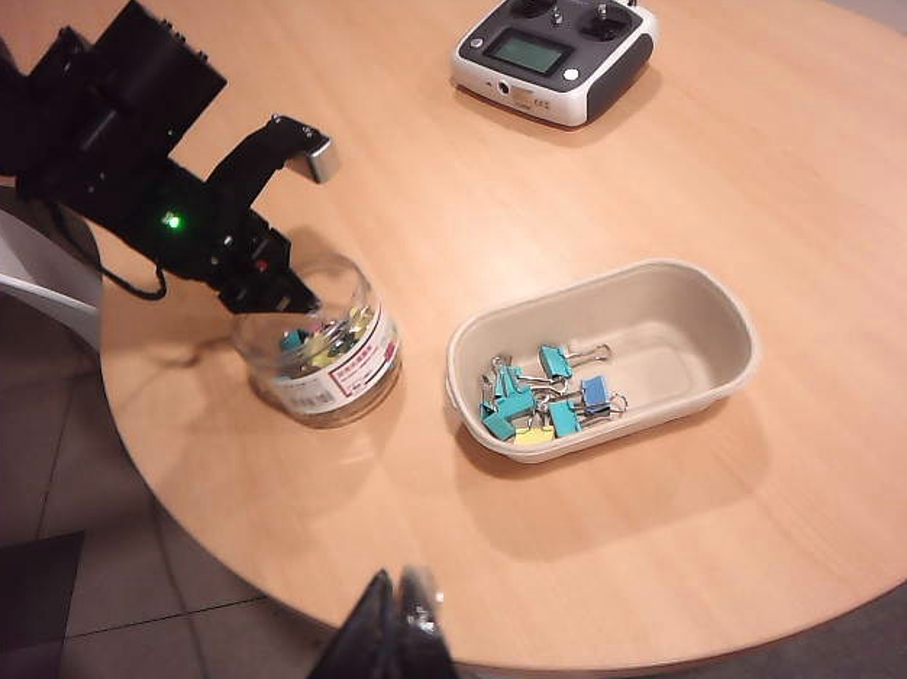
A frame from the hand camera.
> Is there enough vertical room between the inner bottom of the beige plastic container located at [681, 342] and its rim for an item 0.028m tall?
yes
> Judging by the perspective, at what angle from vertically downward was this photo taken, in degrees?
38
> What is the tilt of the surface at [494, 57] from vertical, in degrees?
79
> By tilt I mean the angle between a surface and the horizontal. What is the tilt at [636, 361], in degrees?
1
